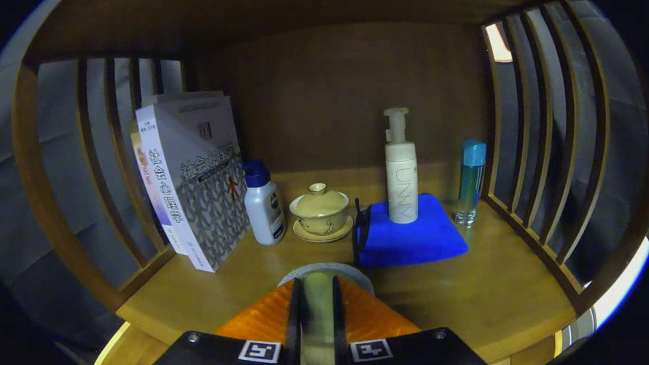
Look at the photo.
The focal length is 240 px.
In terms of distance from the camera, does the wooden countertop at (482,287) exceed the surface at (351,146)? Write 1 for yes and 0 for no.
0
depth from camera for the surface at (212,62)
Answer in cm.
I'd estimate 34.4 cm.
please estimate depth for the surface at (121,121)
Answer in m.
Estimated at 0.220 m.
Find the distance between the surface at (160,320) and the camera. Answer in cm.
Somewhere near 18.0 cm.
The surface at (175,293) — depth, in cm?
I'd say 22.9 cm.
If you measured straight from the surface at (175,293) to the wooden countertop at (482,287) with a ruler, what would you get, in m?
approx 0.365 m
